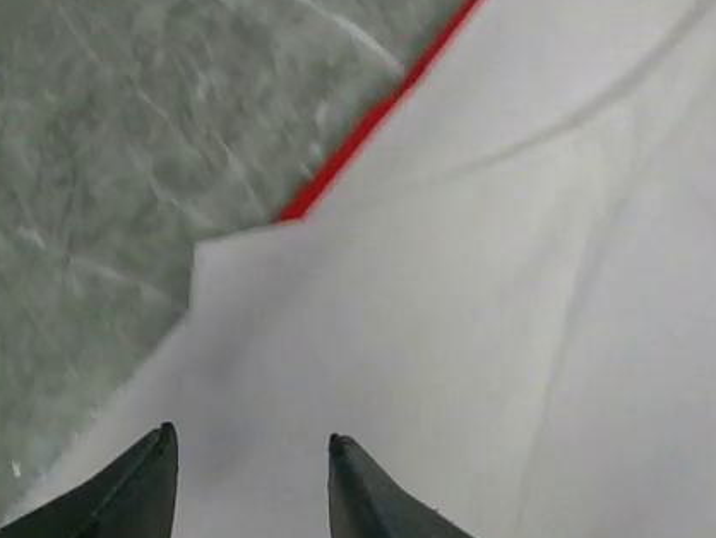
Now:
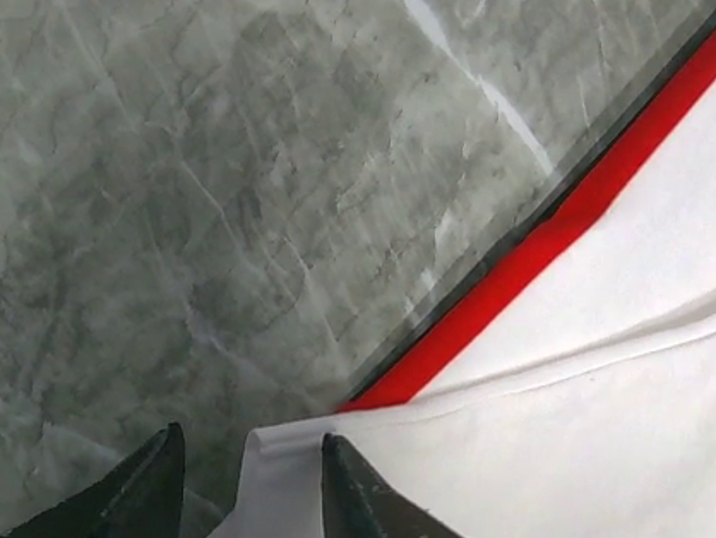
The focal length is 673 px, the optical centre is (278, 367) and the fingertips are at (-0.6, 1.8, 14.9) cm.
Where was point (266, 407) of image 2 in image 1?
[209, 237]
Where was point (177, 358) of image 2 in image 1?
[148, 211]
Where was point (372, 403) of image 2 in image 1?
[281, 226]
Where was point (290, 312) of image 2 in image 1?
[220, 177]
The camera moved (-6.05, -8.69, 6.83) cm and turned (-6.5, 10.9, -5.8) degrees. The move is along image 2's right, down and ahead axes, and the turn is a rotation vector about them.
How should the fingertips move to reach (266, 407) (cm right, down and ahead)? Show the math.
Match in image 1: (209, 237)
Lens distortion: small
Without the rotation = (209, 237) rotated by (6.5, -10.9, 5.8) degrees = (90, 135)
Disparity in y = 135 − 407 = -272 px
Pixels from centre = 135 − 367 = -232 px
Depth = (focal length × move down − pixels from centre × move ahead) / disparity = (673 × (-8.69) − (-232) × 6.83) / (-272) = (-5848.37 − (-1584.56)) / (-272) = -4263.81 / (-272) = 15.7 cm
Right of the camera = (x − centre x) × depth / focal length = (266 − 278) × 15.7 / 673 = -0.3 cm
Down from the camera = (y − centre y) × depth / focal length = (407 − 367) × 15.7 / 673 = 0.9 cm
From the fingertips = (right, down, depth) − fingertips = (-0.3, 0.9, 15.7) − (-0.6, 1.8, 14.9) = (0.3, -0.9, 0.8) cm
Would the fingertips close on that exact spot? maybe
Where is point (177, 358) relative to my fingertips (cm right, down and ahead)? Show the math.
Match in image 1: (148, 211)
Lens distortion: small
Without the rotation = (148, 211) rotated by (6.5, -10.9, 5.8) degrees = (24, 96)
Disparity in y = 96 − 358 = -262 px
Pixels from centre = 96 − 367 = -271 px
Depth = (focal length × move down − pixels from centre × move ahead) / disparity = (673 × (-8.69) − (-271) × 6.83) / (-262) = (-5848.37 − (-1850.93)) / (-262) = -3997.44 / (-262) = 15.3 cm
Right of the camera = (x − centre x) × depth / focal length = (177 − 278) × 15.3 / 673 = -2.3 cm
Down from the camera = (y − centre y) × depth / focal length = (358 − 367) × 15.3 / 673 = -0.2 cm
From the fingertips = (right, down, depth) − fingertips = (-2.3, -0.2, 15.3) − (-0.6, 1.8, 14.9) = (-1.7, -2.0, 0.4) cm
Would the fingertips close on that exact spot? no
